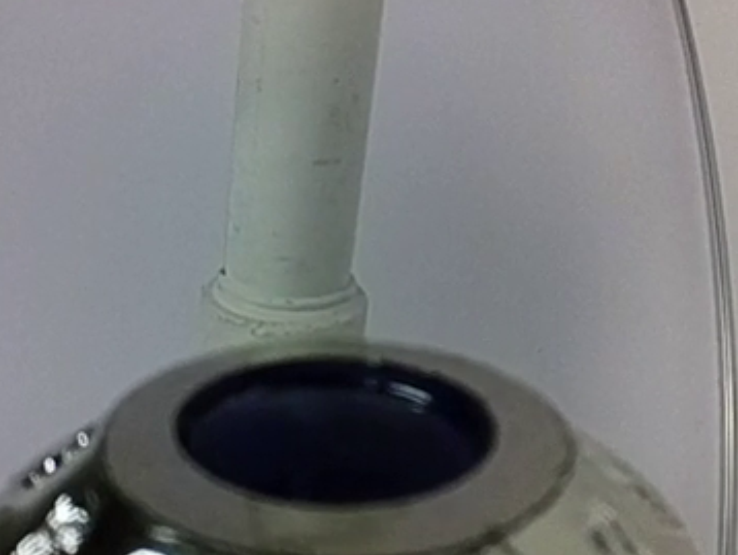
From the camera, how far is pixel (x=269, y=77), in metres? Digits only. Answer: 0.114
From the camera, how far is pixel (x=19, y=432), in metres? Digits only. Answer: 0.519
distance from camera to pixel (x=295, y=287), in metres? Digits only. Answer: 0.128
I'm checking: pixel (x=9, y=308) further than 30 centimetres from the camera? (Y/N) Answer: Y
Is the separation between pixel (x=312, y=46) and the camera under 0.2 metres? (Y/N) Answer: Y
